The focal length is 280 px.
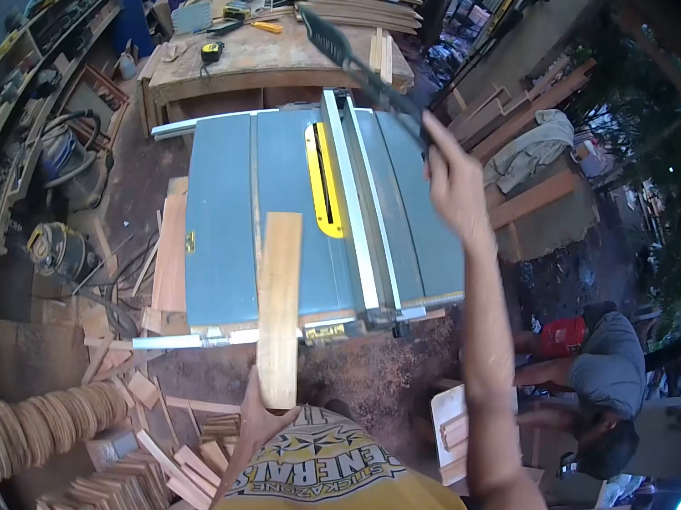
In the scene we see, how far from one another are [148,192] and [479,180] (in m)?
1.703

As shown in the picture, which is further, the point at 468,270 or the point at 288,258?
the point at 288,258

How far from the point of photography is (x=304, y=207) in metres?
0.624

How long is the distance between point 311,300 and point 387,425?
114.0cm

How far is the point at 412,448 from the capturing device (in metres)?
1.292

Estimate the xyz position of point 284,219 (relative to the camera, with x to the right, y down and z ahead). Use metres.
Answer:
(-0.118, -0.076, 0.582)

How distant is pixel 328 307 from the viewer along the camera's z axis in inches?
22.47

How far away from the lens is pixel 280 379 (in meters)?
0.478

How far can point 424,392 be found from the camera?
1.398m

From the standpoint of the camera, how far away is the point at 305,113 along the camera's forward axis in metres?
0.716

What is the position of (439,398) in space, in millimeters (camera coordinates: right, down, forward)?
(407, 575, 976)

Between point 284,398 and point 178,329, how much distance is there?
1.582ft

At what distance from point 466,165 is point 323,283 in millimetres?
380

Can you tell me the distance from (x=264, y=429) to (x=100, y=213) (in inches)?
70.15

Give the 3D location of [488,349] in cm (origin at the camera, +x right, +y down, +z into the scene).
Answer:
(19.3, 12.0, 31.4)

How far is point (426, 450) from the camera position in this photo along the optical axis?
1321 millimetres

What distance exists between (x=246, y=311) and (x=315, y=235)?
219 mm

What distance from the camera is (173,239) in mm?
773

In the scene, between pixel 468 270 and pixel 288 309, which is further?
pixel 288 309

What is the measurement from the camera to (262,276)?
54.2 centimetres

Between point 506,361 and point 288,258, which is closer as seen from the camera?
point 506,361
